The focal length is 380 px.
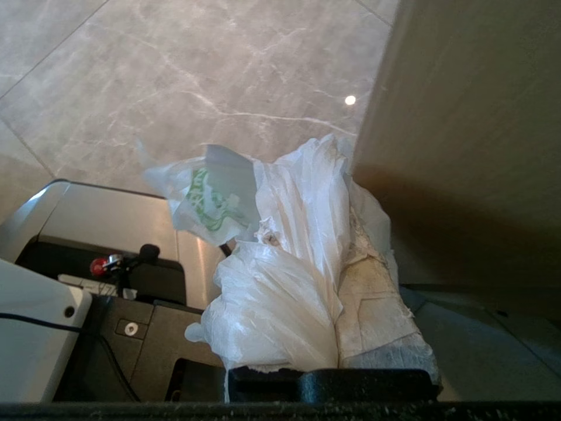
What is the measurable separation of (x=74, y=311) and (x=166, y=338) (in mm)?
92

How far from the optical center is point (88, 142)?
0.913m

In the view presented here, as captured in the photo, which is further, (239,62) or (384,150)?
(239,62)

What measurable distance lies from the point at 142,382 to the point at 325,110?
0.698 m

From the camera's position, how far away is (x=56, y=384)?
33.2cm

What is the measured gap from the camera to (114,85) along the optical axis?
3.069ft

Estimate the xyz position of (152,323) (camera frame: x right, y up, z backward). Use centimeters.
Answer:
(-12.6, -11.1, -36.8)

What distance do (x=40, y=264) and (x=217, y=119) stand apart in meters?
0.484

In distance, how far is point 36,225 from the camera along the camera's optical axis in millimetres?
605

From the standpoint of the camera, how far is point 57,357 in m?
0.333

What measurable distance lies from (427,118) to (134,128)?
0.827 metres

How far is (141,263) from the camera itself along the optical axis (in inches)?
22.82

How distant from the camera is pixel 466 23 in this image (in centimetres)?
15.6

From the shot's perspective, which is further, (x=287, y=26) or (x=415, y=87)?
(x=287, y=26)

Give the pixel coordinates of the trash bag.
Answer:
(276,280)

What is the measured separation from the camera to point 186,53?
3.070ft

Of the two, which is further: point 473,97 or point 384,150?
point 384,150

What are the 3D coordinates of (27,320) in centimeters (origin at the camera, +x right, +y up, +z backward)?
(-21.3, -9.2, -31.3)
